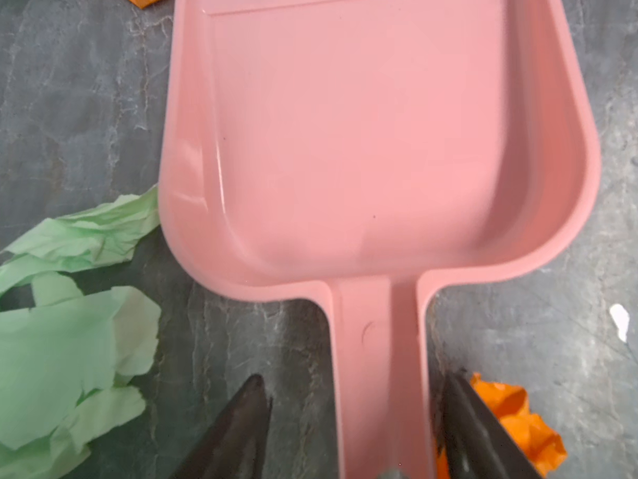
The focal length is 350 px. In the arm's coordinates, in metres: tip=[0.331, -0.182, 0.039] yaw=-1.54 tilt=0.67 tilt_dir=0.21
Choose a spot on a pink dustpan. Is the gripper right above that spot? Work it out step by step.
Pink dustpan: at (383, 161)
Going straight down, the gripper lands at: (354, 392)
Error right in the image ≈ 0.008 m
Error up in the image ≈ 0.069 m
Image right, in the arm's axes = (cos(yaw), sin(yaw)) = (cos(-1.54), sin(-1.54)) = (0.031, -1.000)
Image up, in the arm's axes = (-sin(yaw), cos(yaw)) = (1.000, 0.031)
Move = error right * image right + error up * image up = 0.008 * (0.031, -1.000) + 0.069 * (1.000, 0.031) = (0.069, -0.006) m
New position = tip + move = (0.331, -0.182) + (0.069, -0.006) = (0.400, -0.188) m
Distance to move = sqrt(0.069^2 + (-0.006)^2) = 0.069 m
Lined up (within 0.02 m)? 0.069 >= 0.02, so no
